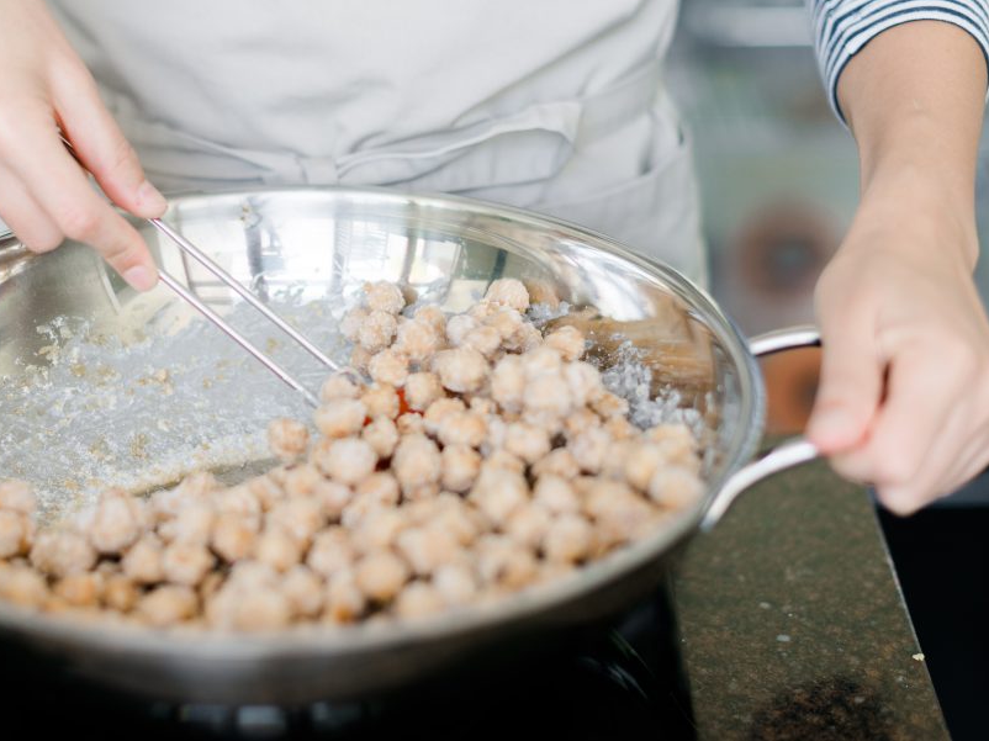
Q: How far are the metal tongs at (243, 294) and the pile of nuts at (366, 492) from each other?
A: 118 mm
